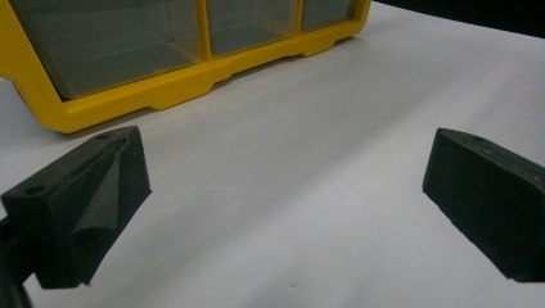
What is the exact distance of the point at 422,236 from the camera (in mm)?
157

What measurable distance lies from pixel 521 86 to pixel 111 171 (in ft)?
1.344

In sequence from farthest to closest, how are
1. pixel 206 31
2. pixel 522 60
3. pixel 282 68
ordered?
pixel 522 60 → pixel 282 68 → pixel 206 31

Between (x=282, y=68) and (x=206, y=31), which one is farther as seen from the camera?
(x=282, y=68)

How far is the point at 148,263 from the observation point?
0.137 meters

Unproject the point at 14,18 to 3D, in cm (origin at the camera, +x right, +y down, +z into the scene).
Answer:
(-13.7, -7.2, 14.8)

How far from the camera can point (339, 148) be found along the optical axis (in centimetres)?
21.4

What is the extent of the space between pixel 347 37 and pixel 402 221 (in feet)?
1.057

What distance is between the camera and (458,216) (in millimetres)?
65

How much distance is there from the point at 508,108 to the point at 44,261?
362 millimetres

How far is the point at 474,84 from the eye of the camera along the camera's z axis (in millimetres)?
312

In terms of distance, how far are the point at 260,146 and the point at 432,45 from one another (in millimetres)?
346

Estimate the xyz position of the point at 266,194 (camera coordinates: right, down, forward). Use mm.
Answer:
(-3, 26, 175)

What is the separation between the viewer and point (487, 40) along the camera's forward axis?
436mm

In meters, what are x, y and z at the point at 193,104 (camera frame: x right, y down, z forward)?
(-0.070, -0.044, 0.249)

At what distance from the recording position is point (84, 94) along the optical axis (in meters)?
0.198

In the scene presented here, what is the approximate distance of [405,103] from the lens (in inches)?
10.69

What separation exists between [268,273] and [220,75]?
0.620ft

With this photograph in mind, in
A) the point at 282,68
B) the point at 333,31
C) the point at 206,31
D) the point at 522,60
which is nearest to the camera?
the point at 206,31

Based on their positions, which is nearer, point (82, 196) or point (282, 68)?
point (82, 196)

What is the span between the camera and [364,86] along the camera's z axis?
0.964 ft

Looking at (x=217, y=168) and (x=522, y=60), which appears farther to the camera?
(x=522, y=60)

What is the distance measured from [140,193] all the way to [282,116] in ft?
0.561
